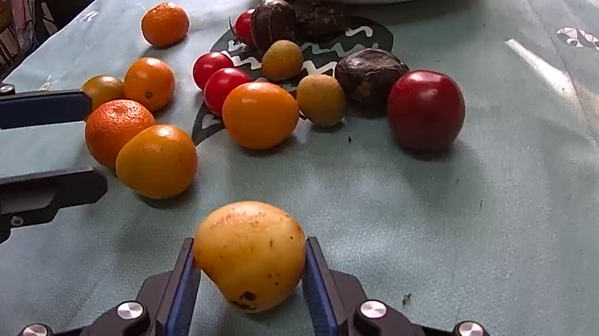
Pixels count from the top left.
Since the round orange fruit @ (156,163) won't move, the small orange fruit @ (258,111) must go to the left in the image to meet it.
In distance from the camera, the speckled yellow fruit @ (250,245) compared with the small orange fruit @ (258,111) is closer.
The speckled yellow fruit @ (250,245), compared to the round orange fruit @ (156,163), appears on the right side in the image.
Vertical direction in the photo, the speckled yellow fruit @ (250,245) to the small orange fruit @ (258,111): up.
Pushing the speckled yellow fruit @ (250,245) to the round orange fruit @ (156,163) moves it, in depth from the camera, farther
In image terms, the vertical direction the small orange fruit @ (258,111) must move to reach the round orange fruit @ (156,163) is down.
